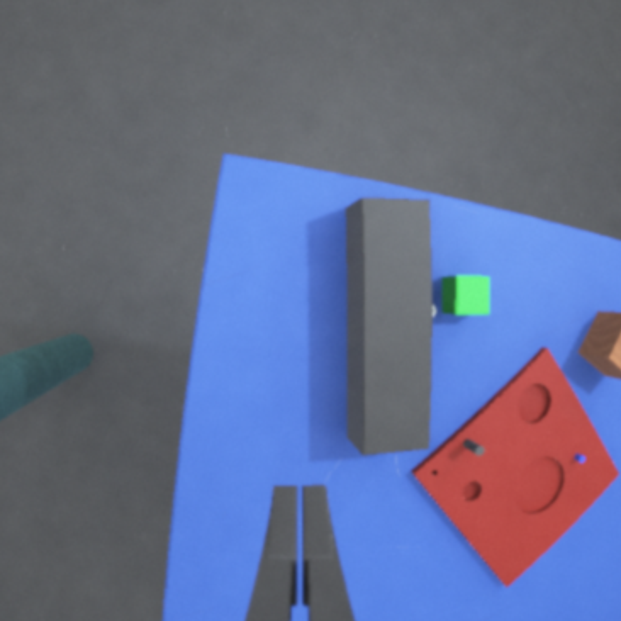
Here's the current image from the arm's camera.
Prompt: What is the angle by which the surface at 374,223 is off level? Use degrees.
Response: 0

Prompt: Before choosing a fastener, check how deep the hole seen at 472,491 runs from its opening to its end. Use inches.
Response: 0.3

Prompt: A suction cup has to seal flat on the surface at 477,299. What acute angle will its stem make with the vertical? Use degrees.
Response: 0

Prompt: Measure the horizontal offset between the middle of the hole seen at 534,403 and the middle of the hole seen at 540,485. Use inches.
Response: 2.9

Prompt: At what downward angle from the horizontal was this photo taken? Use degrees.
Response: 80

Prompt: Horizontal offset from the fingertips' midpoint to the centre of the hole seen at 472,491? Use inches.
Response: 7.6

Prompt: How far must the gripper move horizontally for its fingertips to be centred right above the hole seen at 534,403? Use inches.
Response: 8.8

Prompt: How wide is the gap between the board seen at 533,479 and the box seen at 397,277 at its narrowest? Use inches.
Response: 1.1

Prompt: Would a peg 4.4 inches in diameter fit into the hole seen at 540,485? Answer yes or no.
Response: No.

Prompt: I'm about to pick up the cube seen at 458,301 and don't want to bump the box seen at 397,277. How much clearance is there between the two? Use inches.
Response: 1.0

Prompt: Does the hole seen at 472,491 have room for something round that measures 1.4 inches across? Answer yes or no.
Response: No.

